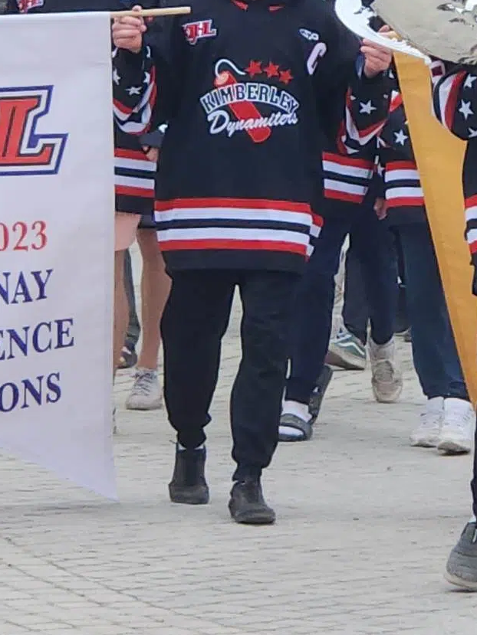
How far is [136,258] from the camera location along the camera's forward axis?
52.3 ft

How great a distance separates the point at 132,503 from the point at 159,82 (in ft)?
4.25

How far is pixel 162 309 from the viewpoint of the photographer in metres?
10.4

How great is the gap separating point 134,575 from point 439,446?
2.63 m

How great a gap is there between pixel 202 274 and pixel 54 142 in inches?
24.0

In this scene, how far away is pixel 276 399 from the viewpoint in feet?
29.3

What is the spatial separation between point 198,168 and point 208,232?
192mm

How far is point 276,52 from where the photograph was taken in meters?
8.85

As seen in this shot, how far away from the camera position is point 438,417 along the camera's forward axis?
1053 centimetres

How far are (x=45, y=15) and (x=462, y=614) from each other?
2426mm

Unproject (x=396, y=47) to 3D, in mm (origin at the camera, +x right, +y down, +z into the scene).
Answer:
(435, -749, 8296)

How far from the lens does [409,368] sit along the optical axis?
12.5 meters

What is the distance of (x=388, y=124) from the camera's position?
10377 millimetres

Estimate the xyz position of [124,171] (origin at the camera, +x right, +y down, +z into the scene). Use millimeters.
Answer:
(-394, -505, 10438)

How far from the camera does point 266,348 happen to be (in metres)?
8.90

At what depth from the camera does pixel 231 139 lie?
8.86 meters

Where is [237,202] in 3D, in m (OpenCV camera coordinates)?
(0.00, -0.34, 8.81)

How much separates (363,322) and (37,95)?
3.62m
